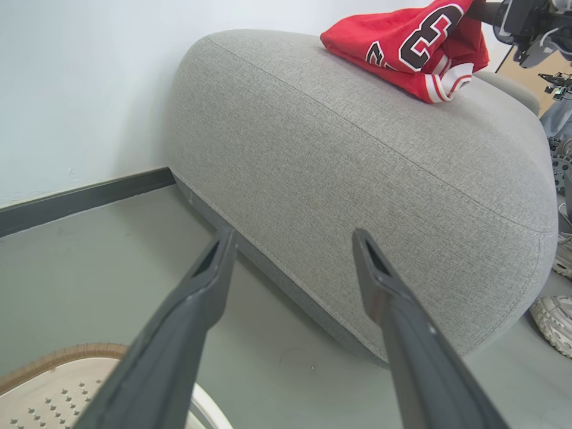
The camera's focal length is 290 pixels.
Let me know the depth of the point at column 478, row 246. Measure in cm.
Roughly 26 cm.
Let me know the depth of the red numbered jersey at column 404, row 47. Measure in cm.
Roughly 33 cm.
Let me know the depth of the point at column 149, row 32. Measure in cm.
Roughly 42 cm.
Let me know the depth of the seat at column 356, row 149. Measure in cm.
Roughly 30 cm.
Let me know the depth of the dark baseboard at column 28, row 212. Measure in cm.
Roughly 44 cm.
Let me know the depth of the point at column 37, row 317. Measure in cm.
Roughly 35 cm.
